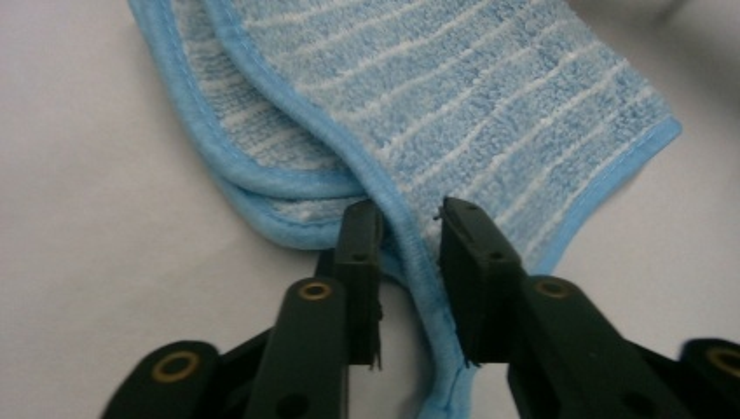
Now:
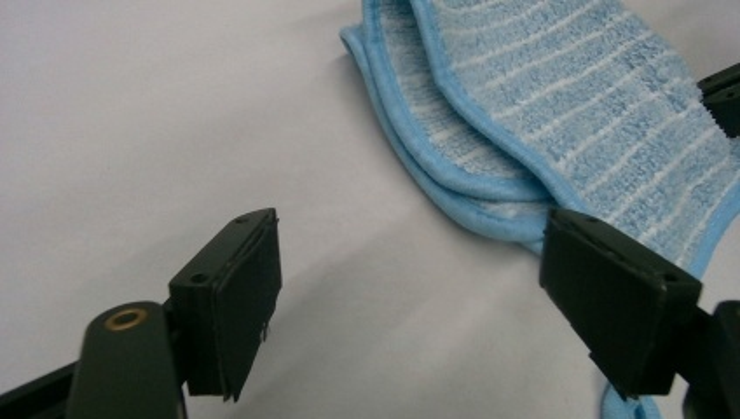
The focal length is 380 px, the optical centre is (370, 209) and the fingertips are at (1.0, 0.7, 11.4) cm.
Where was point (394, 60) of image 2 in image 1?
[181, 22]
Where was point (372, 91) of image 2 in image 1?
[156, 62]
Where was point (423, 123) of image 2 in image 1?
[215, 102]
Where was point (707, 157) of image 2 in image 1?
[567, 132]
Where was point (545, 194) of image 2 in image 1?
[356, 188]
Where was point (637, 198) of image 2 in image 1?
[472, 190]
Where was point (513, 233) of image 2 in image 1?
[308, 240]
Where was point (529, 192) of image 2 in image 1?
[336, 187]
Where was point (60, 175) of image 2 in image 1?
out of view
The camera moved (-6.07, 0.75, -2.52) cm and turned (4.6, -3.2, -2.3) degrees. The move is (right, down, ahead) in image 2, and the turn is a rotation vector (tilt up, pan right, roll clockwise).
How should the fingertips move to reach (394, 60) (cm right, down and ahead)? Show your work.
Same point in image 1: (181, 22)
Lens distortion: small
With the camera's turn undone = (181, 22) rotated by (-4.6, 3.2, 2.3) degrees = (219, 56)
Disparity in x = 219 - 394 = -175 px
Pixels from centre = 219 - 370 = -151 px
Depth = (focal length · move right - pixels from centre · move ahead) / disparity = (380 · (-6.07) - (-151) · (-2.52)) / (-175) = (-2306.6 - 380.52) / (-175) = -2687.12 / (-175) = 15.4 cm
Right of the camera = (x - centre x) · depth / focal length = (394 - 370) · 15.4 / 380 = 1.0 cm
Down from the camera = (y - centre y) · depth / focal length = (60 - 209) · 15.4 / 380 = -6.0 cm
From the fingertips = (right, down, depth) - fingertips = (1.0, -6.0, 15.4) - (1.0, 0.7, 11.4) = (0.0, -6.7, 4.0) cm
Would the fingertips close on that exact spot? no
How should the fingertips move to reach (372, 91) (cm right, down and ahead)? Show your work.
Same point in image 1: (156, 62)
Lens distortion: small
With the camera's turn undone = (156, 62) rotated by (-4.6, 3.2, 2.3) degrees = (194, 92)
Disparity in x = 194 - 372 = -178 px
Pixels from centre = 194 - 370 = -176 px
Depth = (focal length · move right - pixels from centre · move ahead) / disparity = (380 · (-6.07) - (-176) · (-2.52)) / (-178) = (-2306.6 - 443.52) / (-178) = -2750.12 / (-178) = 15.5 cm
Right of the camera = (x - centre x) · depth / focal length = (372 - 370) · 15.5 / 380 = 0.1 cm
Down from the camera = (y - centre y) · depth / focal length = (91 - 209) · 15.5 / 380 = -4.8 cm
From the fingertips = (right, down, depth) - fingertips = (0.1, -4.8, 15.5) - (1.0, 0.7, 11.4) = (-0.9, -5.5, 4.1) cm
Would the fingertips close on that exact spot? no
